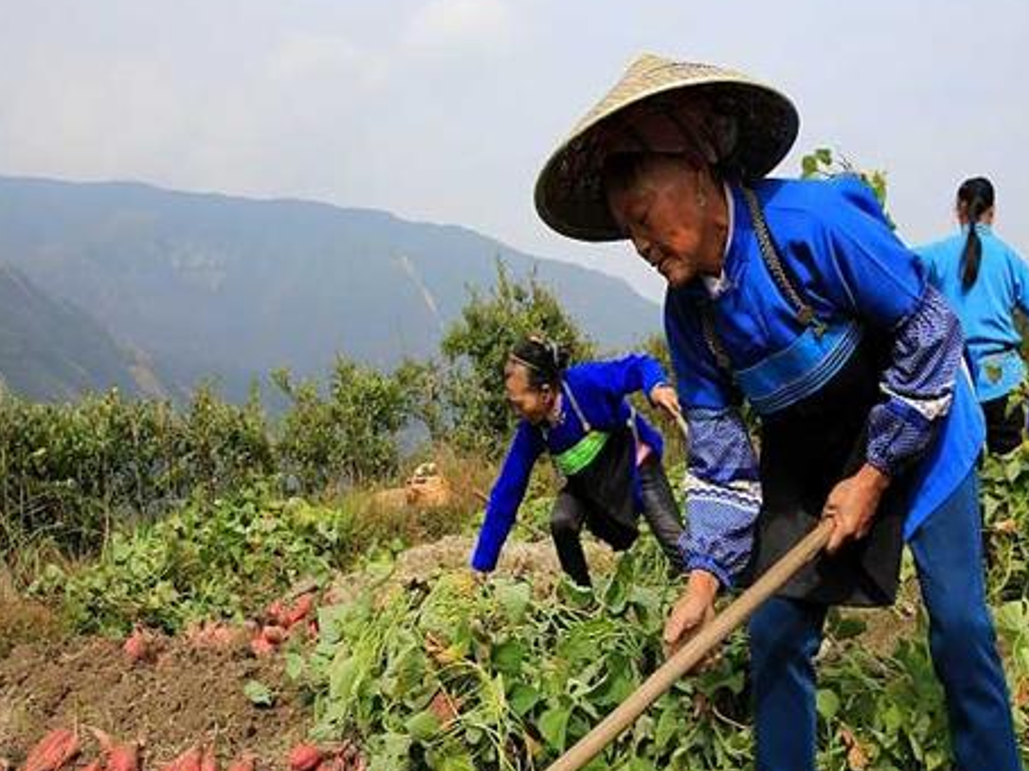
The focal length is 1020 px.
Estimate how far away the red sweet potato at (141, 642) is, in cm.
373.4
